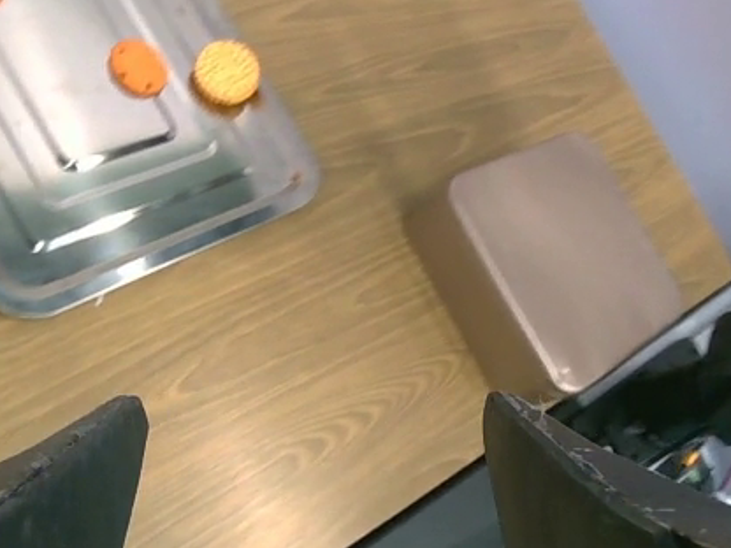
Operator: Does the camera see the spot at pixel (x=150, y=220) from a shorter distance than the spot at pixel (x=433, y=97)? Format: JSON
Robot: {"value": true}
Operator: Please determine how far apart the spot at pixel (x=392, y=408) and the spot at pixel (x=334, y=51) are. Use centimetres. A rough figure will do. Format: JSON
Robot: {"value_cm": 31}
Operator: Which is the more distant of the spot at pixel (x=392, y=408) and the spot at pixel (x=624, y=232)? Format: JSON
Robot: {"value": "spot at pixel (x=624, y=232)"}
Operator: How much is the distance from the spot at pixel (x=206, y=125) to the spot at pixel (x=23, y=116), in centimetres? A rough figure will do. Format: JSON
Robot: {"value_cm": 13}
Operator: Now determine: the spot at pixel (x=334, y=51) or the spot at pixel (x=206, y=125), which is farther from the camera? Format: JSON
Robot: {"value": "spot at pixel (x=334, y=51)"}
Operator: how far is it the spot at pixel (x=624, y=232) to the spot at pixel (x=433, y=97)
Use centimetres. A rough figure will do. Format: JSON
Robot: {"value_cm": 21}
